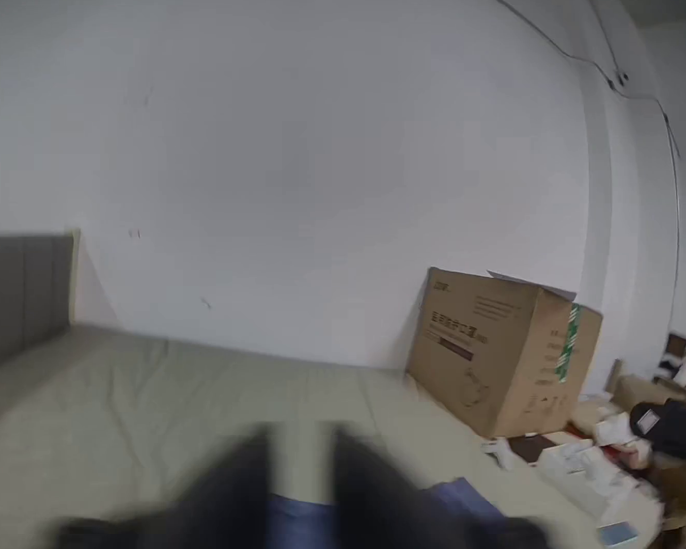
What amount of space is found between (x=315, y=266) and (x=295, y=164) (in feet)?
1.366

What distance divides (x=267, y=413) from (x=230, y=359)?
0.370 m

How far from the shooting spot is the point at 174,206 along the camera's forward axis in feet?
3.215

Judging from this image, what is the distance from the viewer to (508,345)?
810 mm

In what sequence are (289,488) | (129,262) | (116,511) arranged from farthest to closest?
(129,262), (289,488), (116,511)

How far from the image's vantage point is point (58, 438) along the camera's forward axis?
0.992 feet

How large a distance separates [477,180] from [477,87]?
0.566 meters

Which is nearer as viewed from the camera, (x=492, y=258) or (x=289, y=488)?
(x=289, y=488)

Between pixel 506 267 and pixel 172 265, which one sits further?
pixel 506 267

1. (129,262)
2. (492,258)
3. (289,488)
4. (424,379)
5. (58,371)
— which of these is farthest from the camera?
(492,258)

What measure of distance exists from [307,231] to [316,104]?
548mm

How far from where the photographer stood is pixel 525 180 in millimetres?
1468

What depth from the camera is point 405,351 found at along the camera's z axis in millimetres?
1329

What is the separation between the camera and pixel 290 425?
25.29 inches

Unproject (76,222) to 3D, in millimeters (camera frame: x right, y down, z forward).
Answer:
(-1058, -246, 844)

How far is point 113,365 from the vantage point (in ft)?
2.130

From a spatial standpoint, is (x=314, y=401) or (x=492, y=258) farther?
(x=492, y=258)

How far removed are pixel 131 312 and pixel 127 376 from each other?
1.419ft

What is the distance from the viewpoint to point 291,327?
1.159m

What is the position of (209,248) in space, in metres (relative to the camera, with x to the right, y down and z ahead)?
(-0.501, -0.106, 1.037)

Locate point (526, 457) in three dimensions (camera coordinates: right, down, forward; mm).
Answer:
(574, 517, 662)

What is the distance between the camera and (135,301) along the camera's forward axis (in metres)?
0.955

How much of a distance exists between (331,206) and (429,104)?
2.414ft
